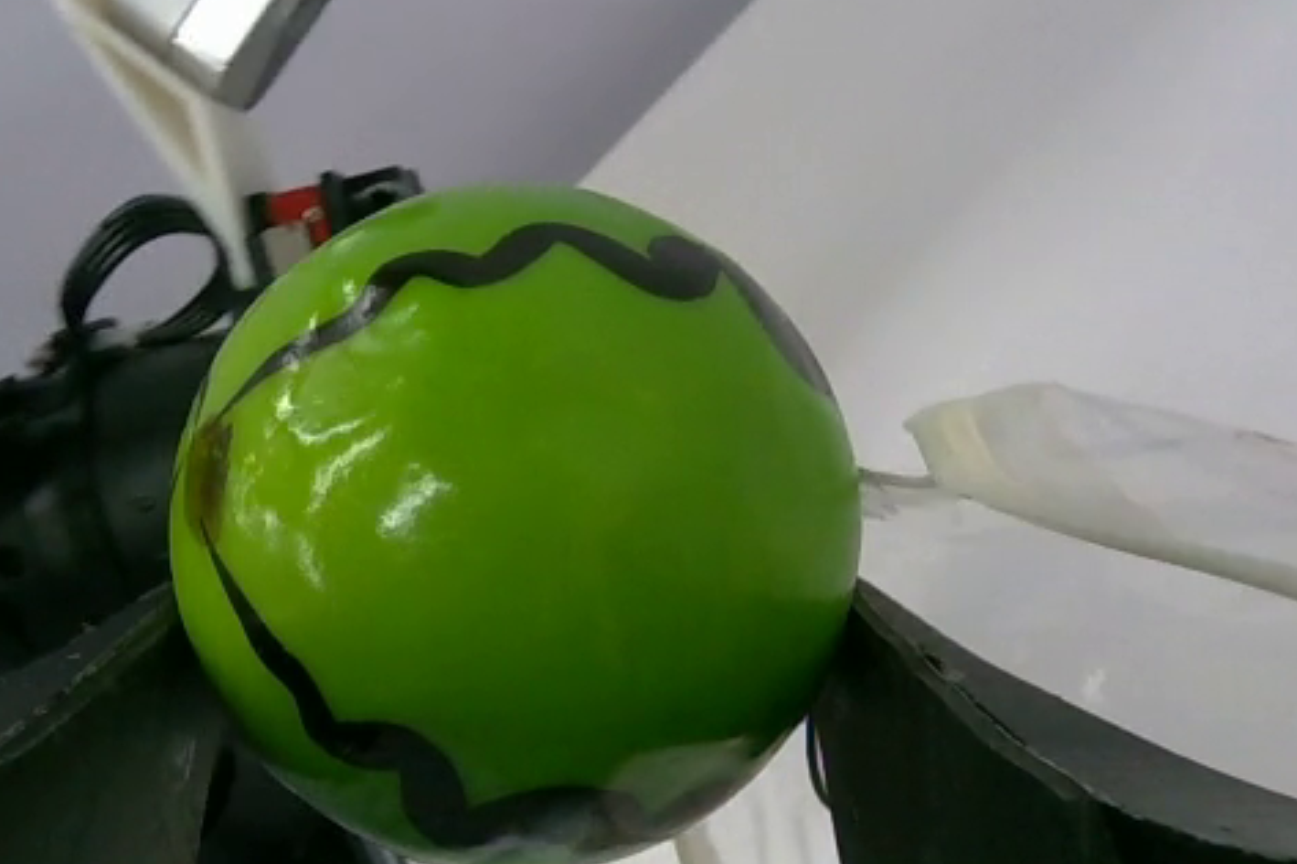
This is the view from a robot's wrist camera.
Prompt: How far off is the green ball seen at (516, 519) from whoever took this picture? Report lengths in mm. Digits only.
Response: 99

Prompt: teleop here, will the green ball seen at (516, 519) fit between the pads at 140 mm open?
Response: Yes

